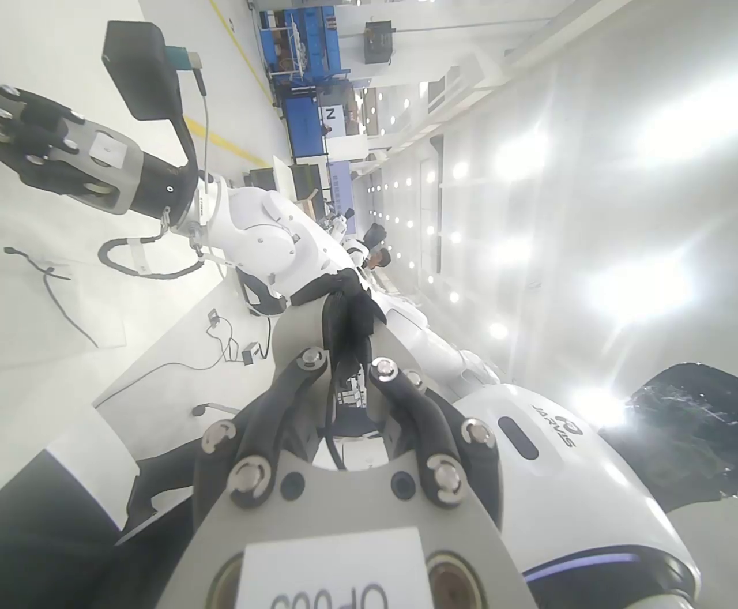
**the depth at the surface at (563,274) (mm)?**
3983 mm

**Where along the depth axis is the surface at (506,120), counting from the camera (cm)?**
459.0 cm

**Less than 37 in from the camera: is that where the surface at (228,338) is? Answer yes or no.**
no

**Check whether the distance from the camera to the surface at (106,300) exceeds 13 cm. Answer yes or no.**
yes

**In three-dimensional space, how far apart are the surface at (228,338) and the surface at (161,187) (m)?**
2.026 m

